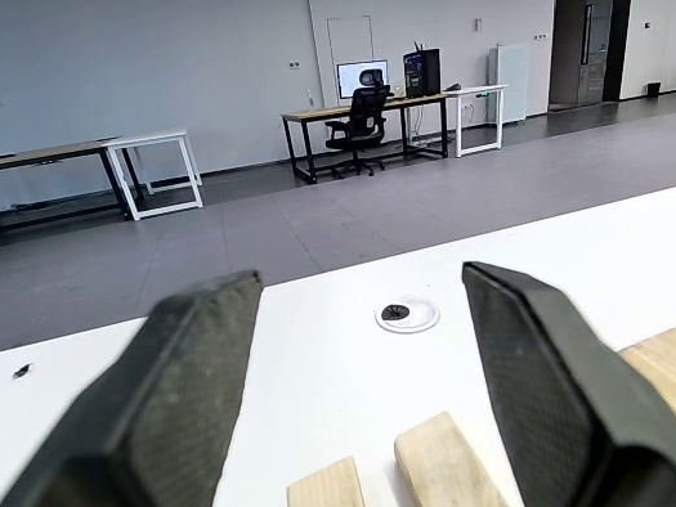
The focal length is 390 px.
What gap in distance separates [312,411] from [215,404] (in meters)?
0.22

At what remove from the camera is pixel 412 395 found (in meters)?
0.28

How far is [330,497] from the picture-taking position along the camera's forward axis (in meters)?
0.20

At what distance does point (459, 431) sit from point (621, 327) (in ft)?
0.63

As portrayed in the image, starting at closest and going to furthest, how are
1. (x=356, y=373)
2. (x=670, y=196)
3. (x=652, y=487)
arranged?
(x=652, y=487) < (x=356, y=373) < (x=670, y=196)

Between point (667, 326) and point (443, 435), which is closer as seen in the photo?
point (443, 435)

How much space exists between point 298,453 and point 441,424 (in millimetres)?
91

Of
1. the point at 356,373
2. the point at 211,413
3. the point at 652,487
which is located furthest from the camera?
the point at 356,373

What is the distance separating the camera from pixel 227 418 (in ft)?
0.25

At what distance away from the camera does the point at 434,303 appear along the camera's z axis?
395 mm

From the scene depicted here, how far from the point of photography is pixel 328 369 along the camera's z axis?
12.44 inches

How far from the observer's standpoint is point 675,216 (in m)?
0.53

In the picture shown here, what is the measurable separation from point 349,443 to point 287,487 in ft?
0.16

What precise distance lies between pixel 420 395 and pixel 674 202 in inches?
21.80

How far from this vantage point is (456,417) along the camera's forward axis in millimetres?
257

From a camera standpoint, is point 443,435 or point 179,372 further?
point 443,435

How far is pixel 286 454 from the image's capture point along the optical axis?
0.24m

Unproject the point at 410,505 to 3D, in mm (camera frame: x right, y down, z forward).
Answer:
(38, 133, 204)

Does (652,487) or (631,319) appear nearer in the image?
(652,487)

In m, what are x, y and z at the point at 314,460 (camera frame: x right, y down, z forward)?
(-0.014, 0.127, 0.236)

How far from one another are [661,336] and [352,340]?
0.747 ft

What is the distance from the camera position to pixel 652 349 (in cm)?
26.1

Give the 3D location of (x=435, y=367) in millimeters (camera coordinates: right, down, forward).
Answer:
(78, 90, 307)
